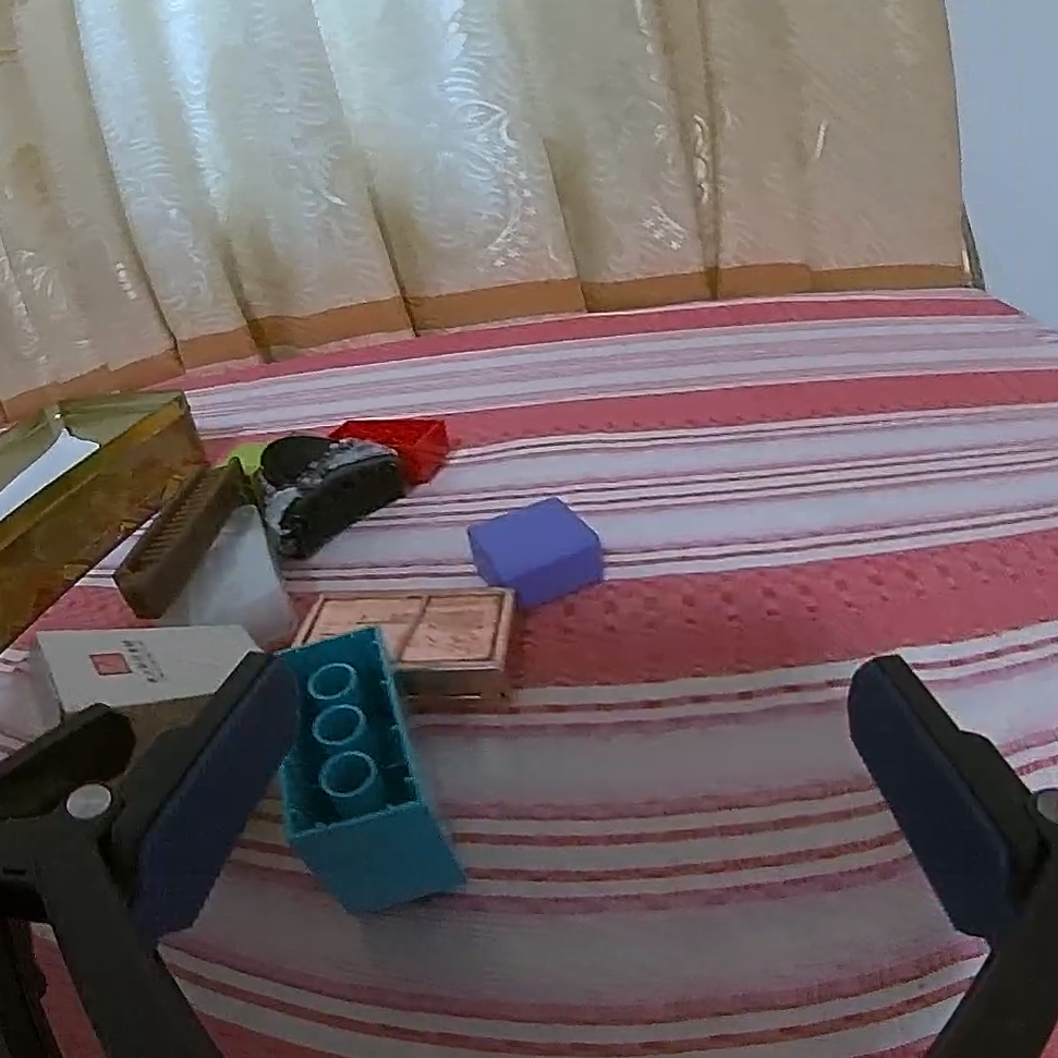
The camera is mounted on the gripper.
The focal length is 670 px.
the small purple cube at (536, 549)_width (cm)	4.4
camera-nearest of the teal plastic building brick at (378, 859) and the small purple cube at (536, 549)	teal plastic building brick
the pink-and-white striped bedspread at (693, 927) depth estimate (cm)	12.5
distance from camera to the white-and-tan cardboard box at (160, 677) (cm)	15.5
